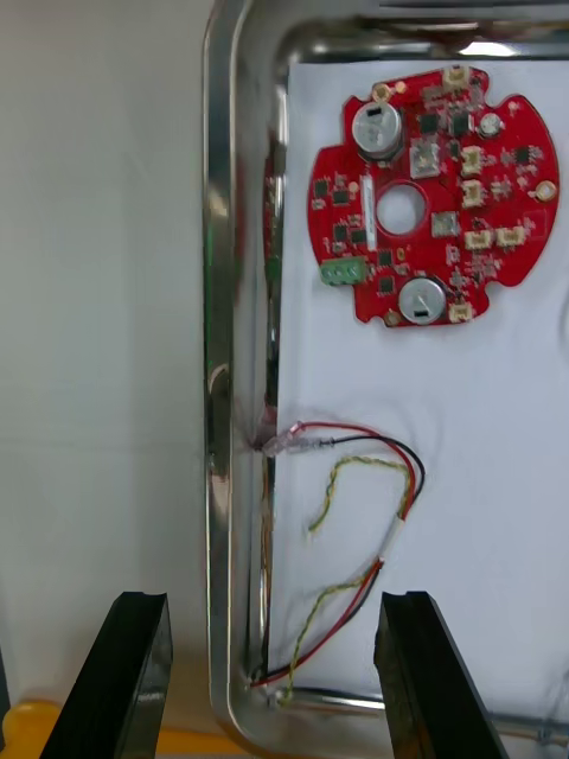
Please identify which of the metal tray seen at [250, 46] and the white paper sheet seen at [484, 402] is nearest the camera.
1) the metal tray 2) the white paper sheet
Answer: 1)
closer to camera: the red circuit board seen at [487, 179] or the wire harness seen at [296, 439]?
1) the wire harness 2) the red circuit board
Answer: 2)
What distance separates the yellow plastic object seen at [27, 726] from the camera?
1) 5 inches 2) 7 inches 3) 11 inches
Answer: 3)
